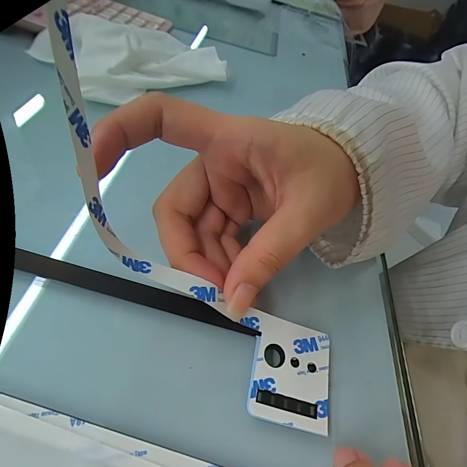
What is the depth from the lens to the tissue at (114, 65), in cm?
28.8
